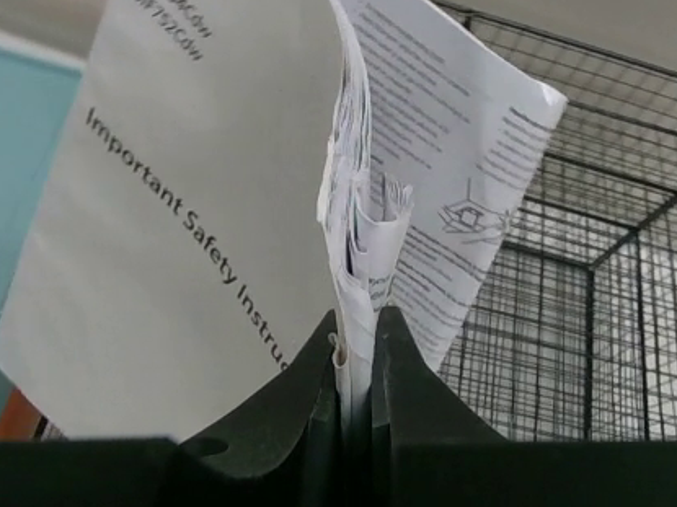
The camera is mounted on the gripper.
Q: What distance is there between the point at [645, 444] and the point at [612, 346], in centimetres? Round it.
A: 59 centimetres
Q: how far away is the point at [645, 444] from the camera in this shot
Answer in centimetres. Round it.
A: 3 centimetres
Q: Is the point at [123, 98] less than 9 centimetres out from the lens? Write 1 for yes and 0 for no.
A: 0
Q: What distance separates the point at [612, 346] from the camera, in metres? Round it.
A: 0.57 metres
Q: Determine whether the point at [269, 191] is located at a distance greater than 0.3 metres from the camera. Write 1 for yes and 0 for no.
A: 0
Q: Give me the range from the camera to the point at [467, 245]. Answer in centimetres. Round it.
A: 17 centimetres
